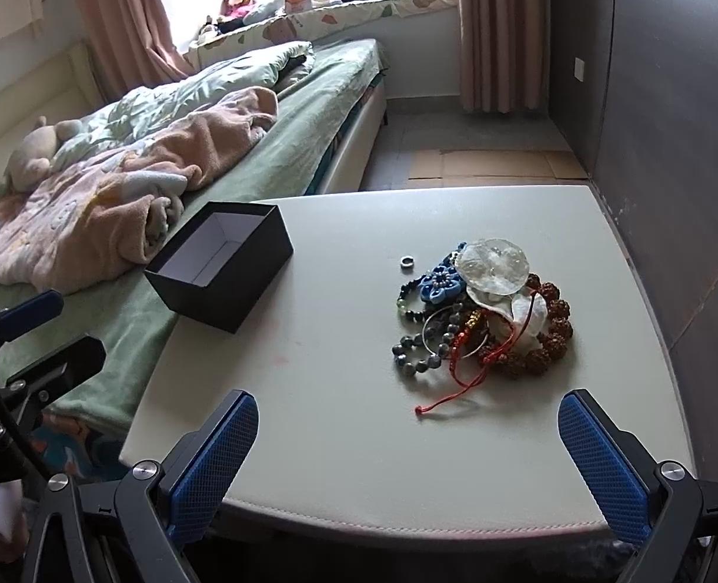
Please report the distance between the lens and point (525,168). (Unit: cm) About 119.1 centimeters.
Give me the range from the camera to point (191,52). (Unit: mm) Looks like 1591 millimeters.
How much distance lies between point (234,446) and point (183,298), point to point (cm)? That's roughly 24.9 centimeters.
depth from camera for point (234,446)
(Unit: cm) That's 9.4 centimeters.
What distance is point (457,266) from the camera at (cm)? I'd estimate 27.1 centimeters.
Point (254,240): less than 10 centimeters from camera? No
